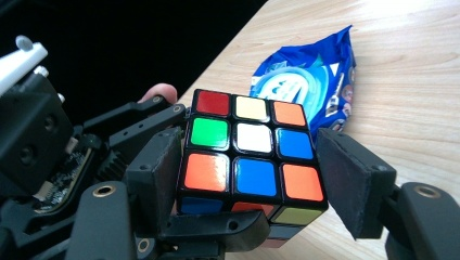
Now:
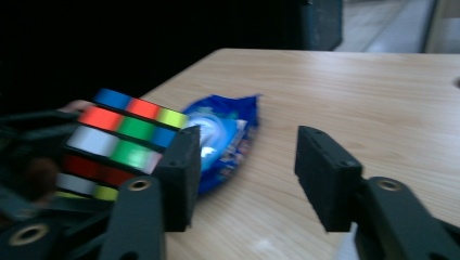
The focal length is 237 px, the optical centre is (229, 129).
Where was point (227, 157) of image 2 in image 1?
[335, 111]
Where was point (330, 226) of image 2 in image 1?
on the gripper
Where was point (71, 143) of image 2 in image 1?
moved
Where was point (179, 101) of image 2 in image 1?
[245, 66]
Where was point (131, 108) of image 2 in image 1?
moved
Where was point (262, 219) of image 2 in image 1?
[405, 176]
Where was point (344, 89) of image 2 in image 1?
out of view
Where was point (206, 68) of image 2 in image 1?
[260, 24]
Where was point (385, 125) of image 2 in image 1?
out of view
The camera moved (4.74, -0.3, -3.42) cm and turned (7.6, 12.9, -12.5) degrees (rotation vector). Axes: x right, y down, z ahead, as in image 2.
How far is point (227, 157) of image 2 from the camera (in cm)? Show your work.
Same point in image 1: (335, 111)
Lens distortion: small
Corrected for the turn = (335, 111) rotated by (-7.6, -12.9, 12.5) degrees = (274, 159)
Shift in x = 274 - 227 = 47 px
Pixels from centre = 274 - 229 = 45 px
Depth = (focal length * move right - pixels from centre * move ahead) / shift = (237 * 4.74 - 45 * (-3.42)) / 47 = (1123.38 - (-153.9)) / 47 = 1277.28 / 47 = 27.2 cm
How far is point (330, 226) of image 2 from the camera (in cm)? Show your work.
Same point in image 1: it moves with the camera, so can't triangulate
Depth ≈ 7.5 cm
